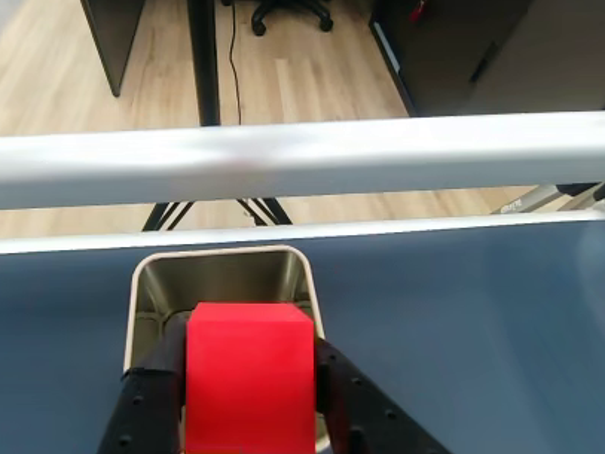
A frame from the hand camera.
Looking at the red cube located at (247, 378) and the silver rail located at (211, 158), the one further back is the silver rail.
